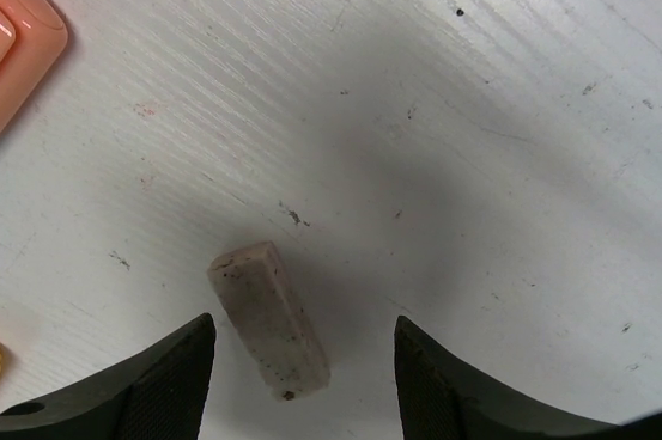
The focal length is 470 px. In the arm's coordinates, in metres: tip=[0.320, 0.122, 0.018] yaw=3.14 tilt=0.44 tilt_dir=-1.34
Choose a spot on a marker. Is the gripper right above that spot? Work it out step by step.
Marker: pixel (4, 36)
Where the gripper would land: (302, 325)
Error right in the picture ≈ -0.070 m
Error up in the picture ≈ 0.082 m
Picture right, in the arm's axes = (cos(yaw), sin(yaw)) = (cos(3.14), sin(3.14)) = (-1.000, 0.002)
Picture up, in the arm's axes = (-sin(yaw), cos(yaw)) = (-0.002, -1.000)
Move = error right * picture right + error up * picture up = -0.070 * (-1.000, 0.002) + 0.082 * (-0.002, -1.000) = (0.070, -0.082) m
Goal = tip + move = (0.320, 0.122) + (0.070, -0.082) = (0.390, 0.040) m
Length of the move = sqrt(0.070^2 + (-0.082)^2) = 0.108 m
Lined up (within 0.02 m)? 0.108 >= 0.02, so no
